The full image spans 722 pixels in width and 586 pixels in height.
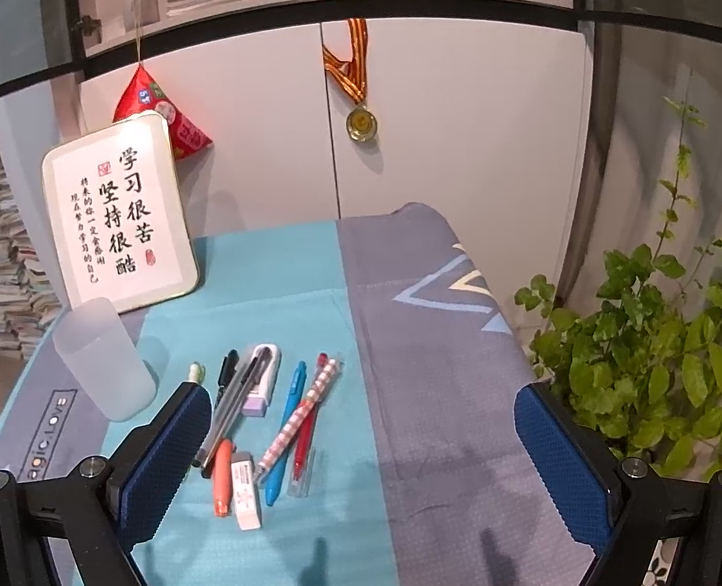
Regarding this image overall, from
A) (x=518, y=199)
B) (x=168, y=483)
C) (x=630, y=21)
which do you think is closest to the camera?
(x=168, y=483)

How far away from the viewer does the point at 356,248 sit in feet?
1.68

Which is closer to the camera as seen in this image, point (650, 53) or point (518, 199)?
point (650, 53)

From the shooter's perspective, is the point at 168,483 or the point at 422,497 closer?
the point at 168,483

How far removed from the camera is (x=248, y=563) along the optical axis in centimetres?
20.5

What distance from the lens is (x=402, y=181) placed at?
0.73 meters

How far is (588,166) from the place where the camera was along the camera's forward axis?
0.71 metres

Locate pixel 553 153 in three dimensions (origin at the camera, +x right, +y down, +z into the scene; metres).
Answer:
(0.399, -0.285, 0.693)

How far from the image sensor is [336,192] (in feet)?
2.42

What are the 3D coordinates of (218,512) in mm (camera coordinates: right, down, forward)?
(-102, 159, 232)

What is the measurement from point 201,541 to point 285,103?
0.66 meters

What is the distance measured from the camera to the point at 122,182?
0.40 meters

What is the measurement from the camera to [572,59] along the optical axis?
0.57m

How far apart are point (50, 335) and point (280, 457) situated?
380 millimetres

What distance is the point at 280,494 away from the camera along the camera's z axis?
250mm

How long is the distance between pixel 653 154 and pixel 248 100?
0.78 meters

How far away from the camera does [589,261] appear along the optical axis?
0.85 meters

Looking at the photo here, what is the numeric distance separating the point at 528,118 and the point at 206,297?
0.65 m

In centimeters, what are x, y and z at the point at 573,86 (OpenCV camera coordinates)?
(42.4, -40.5, 60.5)

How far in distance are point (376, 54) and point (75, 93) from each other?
61.4 centimetres

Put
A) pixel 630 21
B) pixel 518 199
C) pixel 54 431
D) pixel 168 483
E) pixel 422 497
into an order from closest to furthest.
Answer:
pixel 168 483 → pixel 422 497 → pixel 54 431 → pixel 630 21 → pixel 518 199

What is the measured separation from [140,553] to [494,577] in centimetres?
24.4

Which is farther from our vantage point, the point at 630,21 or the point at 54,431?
the point at 630,21
